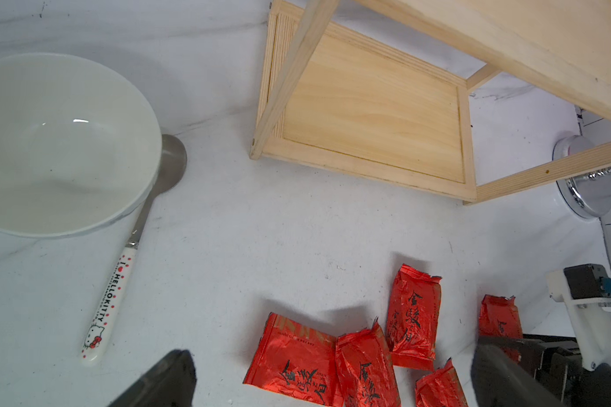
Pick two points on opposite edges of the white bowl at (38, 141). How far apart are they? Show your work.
Real size: about 11.7 cm
Edge pixels: (37, 237), (47, 53)
Size in pixels = sqrt((47 - 37)^2 + (237 - 53)^2) = 184 px
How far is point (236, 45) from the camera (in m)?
0.331
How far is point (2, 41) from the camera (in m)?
0.243
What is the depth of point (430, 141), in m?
0.389
